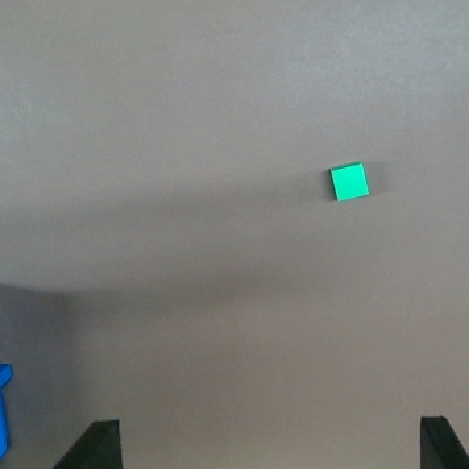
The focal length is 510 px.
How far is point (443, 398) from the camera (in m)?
0.656
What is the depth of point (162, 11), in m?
0.544
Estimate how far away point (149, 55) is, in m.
0.556
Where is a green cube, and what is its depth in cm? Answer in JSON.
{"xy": [349, 177], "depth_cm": 56.0}
